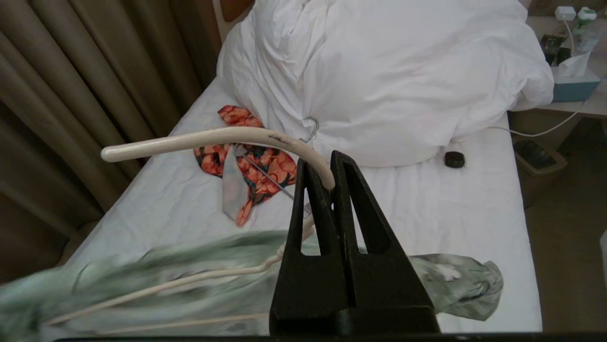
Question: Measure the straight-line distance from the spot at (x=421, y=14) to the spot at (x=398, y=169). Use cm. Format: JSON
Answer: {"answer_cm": 44.1}

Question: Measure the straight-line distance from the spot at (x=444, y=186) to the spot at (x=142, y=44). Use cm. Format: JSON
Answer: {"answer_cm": 169.4}

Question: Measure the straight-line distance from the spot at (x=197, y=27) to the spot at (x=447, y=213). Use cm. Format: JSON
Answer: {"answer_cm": 179.5}

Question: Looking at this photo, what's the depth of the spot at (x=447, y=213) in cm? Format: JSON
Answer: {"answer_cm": 83.2}

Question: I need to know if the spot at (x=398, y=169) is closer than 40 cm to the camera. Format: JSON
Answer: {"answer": false}

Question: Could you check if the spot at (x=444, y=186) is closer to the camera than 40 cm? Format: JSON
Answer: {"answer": false}

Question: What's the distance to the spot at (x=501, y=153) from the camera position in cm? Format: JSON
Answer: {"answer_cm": 96.1}

